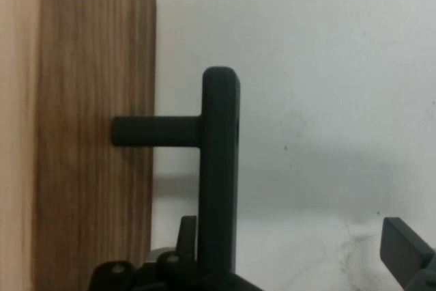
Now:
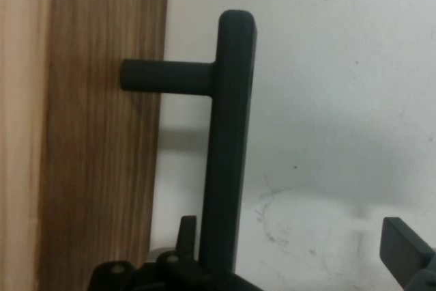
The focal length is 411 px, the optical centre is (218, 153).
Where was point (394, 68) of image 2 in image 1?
out of view
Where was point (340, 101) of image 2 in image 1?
[421, 137]
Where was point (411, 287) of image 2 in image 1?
on the gripper
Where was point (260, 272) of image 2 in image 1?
out of view
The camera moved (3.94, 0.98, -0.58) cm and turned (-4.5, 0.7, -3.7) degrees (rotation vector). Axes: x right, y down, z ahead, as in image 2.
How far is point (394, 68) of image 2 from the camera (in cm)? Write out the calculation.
In image 1: out of view, so can't triangulate
Estimated depth ~ 22.2 cm
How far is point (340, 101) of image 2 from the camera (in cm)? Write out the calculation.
In image 1: (421, 137)
Lens distortion: small
Without the rotation = (421, 137) rotated by (4.5, -0.7, 3.7) degrees = (417, 118)
Parallax in x = 417 - 340 = 77 px
Pixels from centre = 417 - 218 = 199 px
Depth = (focal length * move right - pixels from centre * move ahead) / parallax = (411 * 3.94 - 199 * (-0.58)) / 77 = (1619.34 - (-115.42)) / 77 = 1734.76 / 77 = 22.5 cm
